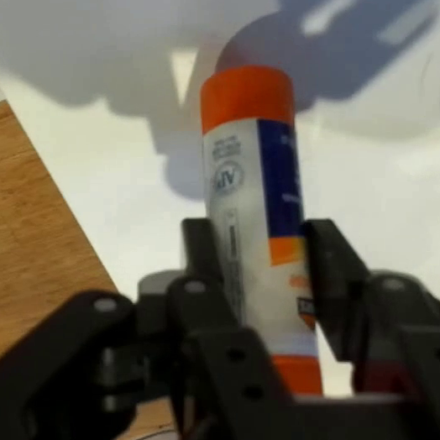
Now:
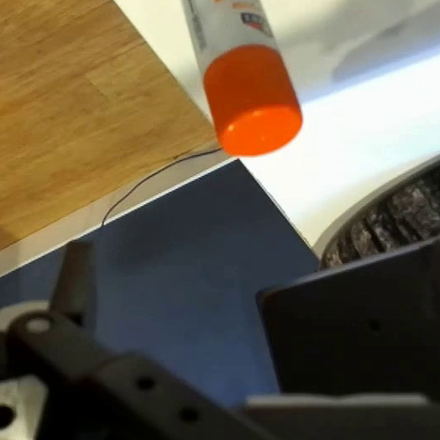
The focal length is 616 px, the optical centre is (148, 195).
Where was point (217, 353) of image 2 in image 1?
out of view
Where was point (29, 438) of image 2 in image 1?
on the gripper
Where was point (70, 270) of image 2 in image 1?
on the gripper
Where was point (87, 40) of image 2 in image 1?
hidden
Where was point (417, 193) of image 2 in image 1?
out of view
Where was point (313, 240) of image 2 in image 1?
out of view
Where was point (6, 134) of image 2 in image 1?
out of view
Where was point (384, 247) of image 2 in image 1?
out of view
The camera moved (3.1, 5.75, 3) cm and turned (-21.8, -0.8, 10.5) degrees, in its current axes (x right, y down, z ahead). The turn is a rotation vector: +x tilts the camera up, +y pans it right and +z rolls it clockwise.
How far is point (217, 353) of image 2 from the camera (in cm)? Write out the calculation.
Match in image 1: out of view, so can't triangulate
Depth: about 145.9 cm
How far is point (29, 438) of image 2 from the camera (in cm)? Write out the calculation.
Match in image 1: it moves with the camera, so can't triangulate
Depth: about 11.5 cm
